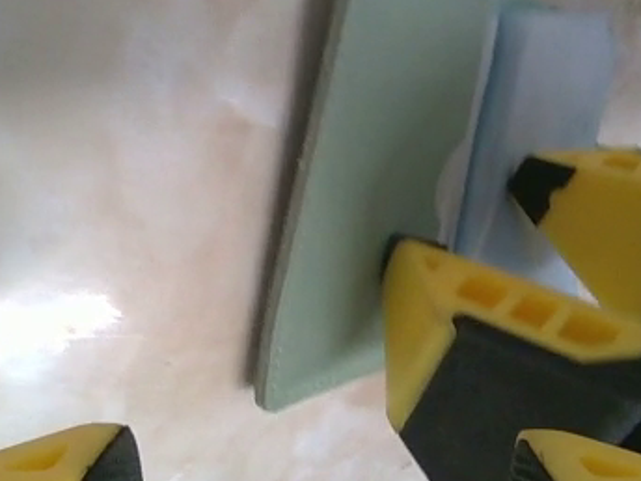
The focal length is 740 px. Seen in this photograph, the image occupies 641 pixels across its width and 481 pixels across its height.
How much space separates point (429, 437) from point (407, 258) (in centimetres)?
4.0

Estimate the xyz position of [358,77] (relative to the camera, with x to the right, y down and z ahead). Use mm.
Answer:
(8, -35, 156)

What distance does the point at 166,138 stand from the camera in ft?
0.43

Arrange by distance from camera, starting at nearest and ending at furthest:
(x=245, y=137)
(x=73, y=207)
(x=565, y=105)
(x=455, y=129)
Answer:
(x=73, y=207), (x=245, y=137), (x=455, y=129), (x=565, y=105)

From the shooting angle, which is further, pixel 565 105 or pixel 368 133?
pixel 565 105

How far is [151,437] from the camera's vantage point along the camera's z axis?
0.15 meters

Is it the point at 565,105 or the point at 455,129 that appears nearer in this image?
the point at 455,129

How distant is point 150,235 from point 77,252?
1.5 centimetres

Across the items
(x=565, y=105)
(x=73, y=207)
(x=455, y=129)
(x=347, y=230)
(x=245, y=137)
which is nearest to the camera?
(x=73, y=207)

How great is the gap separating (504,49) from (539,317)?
89 mm

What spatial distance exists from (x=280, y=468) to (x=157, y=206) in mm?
87

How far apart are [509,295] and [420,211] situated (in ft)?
0.15

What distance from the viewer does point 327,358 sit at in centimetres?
18.0

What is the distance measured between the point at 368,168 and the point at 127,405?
72 mm

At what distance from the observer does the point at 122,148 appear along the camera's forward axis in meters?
0.12

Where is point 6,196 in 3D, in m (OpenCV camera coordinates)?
(-0.048, -0.007, 0.110)

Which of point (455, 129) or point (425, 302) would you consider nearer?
point (425, 302)

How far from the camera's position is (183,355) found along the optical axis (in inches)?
5.91

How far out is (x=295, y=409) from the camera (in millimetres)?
185

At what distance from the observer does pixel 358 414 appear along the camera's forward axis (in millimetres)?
209

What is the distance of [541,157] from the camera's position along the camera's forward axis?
218mm

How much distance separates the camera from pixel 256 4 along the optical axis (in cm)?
13.6

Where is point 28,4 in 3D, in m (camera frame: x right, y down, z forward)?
(-0.042, -0.034, 0.104)
